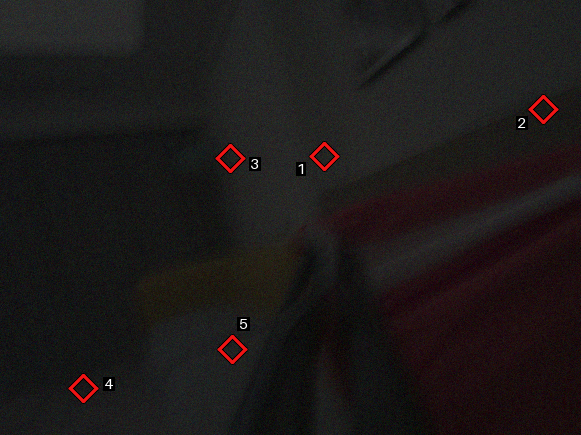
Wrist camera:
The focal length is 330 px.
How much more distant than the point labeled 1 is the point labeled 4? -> About 0.52 metres.
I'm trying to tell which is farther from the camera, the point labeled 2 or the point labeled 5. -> The point labeled 5.
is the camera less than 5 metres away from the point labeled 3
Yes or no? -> Yes.
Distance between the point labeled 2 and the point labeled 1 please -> About 1.21 metres.
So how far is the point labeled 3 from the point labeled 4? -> About 2.05 metres.
